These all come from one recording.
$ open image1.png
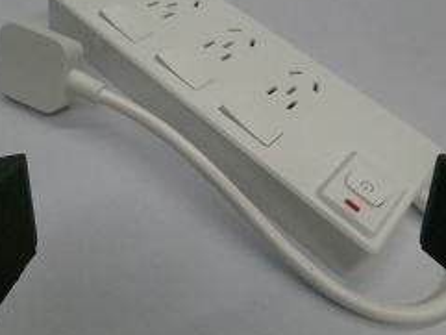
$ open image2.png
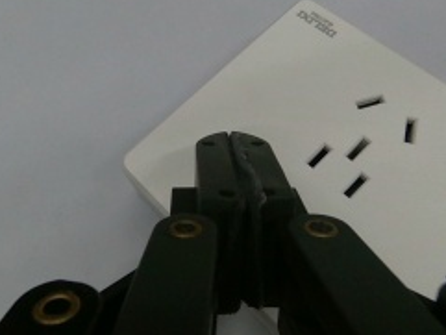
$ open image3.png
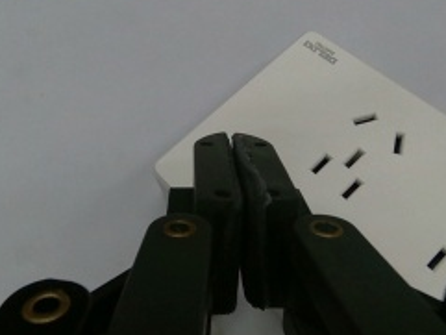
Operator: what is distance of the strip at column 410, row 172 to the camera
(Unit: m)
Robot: 0.132m
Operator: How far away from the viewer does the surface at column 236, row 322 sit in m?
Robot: 0.141m
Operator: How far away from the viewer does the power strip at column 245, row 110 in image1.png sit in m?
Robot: 0.192m
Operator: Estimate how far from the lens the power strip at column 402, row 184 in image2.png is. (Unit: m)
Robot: 0.111m
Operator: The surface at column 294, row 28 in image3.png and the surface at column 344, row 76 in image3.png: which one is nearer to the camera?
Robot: the surface at column 344, row 76 in image3.png
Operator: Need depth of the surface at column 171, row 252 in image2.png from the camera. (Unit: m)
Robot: 0.068m
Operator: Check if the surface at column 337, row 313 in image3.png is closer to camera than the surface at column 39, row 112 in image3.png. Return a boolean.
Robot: true
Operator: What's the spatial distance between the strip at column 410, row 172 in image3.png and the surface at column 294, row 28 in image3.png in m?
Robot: 0.095m
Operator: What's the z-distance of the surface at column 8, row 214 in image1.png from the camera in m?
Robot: 0.077m
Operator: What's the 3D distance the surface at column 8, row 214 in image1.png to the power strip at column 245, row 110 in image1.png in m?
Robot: 0.132m
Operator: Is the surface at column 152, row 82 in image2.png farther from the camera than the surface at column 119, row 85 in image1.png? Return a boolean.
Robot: false
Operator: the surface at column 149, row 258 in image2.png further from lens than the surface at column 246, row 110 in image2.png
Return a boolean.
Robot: false
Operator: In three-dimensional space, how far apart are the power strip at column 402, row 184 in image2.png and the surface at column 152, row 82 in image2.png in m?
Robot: 0.099m
